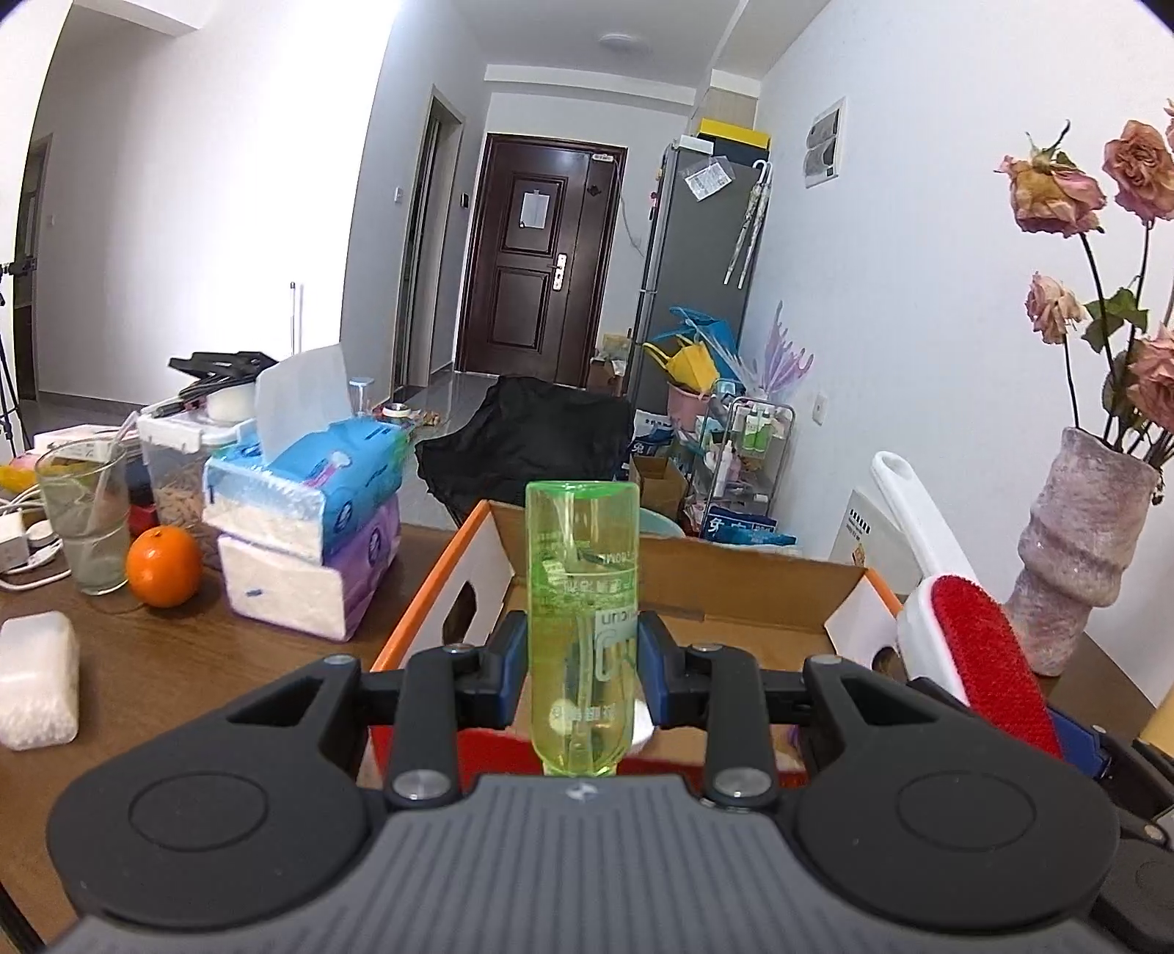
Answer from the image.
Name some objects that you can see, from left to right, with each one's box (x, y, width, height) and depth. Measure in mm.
- orange fruit: [125, 525, 78, 83], 301 mm
- clear plastic container: [137, 404, 118, 166], 332 mm
- blue tissue pack: [204, 416, 206, 148], 306 mm
- clear glass cup: [349, 376, 25, 40], 2626 mm
- orange cardboard box: [373, 501, 527, 264], 433 mm

